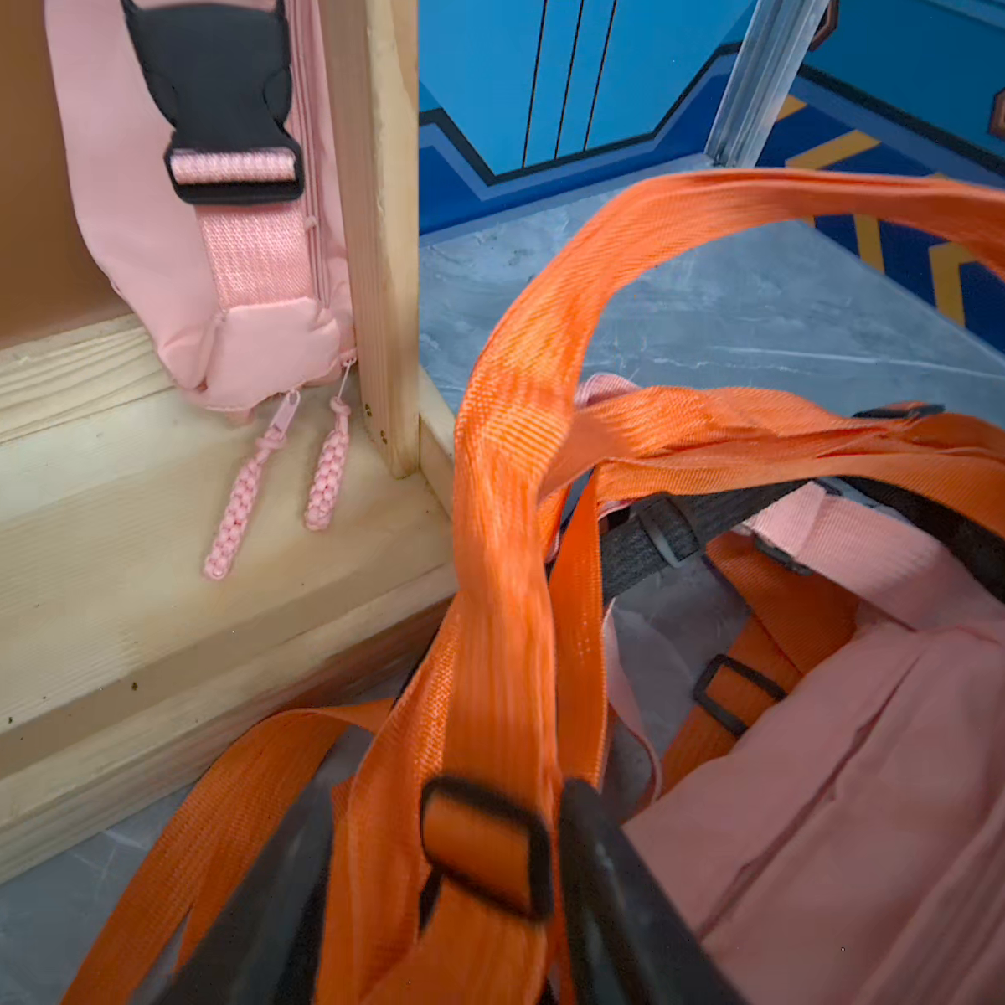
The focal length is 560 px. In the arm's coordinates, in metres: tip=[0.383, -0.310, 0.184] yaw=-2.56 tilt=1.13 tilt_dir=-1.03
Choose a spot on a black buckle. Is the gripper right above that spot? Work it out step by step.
Black buckle: pixel (219, 95)
Going straight down, the gripper lands at: (419, 895)
Error right in the picture: about -0.070 m
Error up in the picture: about 0.173 m
Picture right, in the arm's axes = (cos(yaw), sin(yaw)) = (cos(-2.56), sin(-2.56)) = (-0.836, -0.549)
Picture up, in the arm's axes = (-sin(yaw), cos(yaw)) = (0.549, -0.836)
Move = error right * picture right + error up * picture up = -0.070 * (-0.836, -0.549) + 0.173 * (0.549, -0.836) = (0.153, -0.106) m
New position = tip + move = (0.383, -0.310) + (0.153, -0.106) = (0.536, -0.416) m
Length of the move = sqrt(0.153^2 + (-0.106)^2) = 0.186 m
Lined up (within 0.02 m)? 0.186 >= 0.02, so no
